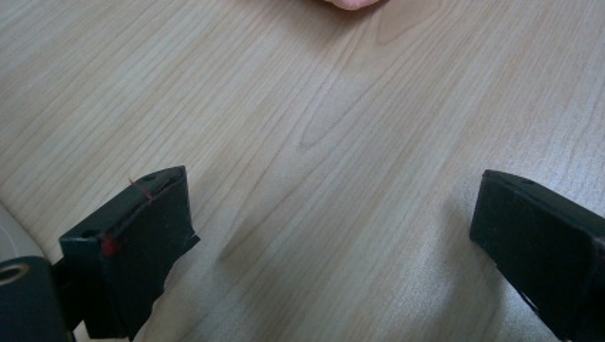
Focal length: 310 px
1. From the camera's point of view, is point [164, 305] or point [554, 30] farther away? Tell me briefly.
It's point [554, 30].
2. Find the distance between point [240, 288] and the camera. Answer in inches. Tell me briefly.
Around 4.0 inches.
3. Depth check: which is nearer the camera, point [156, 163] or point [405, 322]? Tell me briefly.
Should be point [405, 322].
